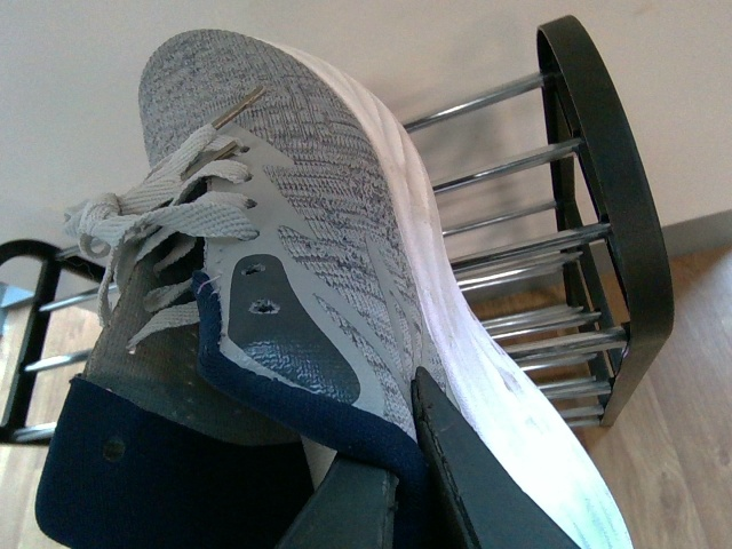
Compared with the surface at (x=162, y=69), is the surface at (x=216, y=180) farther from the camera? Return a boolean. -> false
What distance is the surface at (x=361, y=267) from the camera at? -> 3.9 inches
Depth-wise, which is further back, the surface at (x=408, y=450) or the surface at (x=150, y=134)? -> the surface at (x=150, y=134)
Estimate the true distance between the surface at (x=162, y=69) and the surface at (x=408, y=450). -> 7.0 inches
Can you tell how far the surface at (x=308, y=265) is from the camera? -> 3.6 inches
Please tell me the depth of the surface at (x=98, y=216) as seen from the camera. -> 4.6 inches
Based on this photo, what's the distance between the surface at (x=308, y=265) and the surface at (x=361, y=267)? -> 0.5 inches
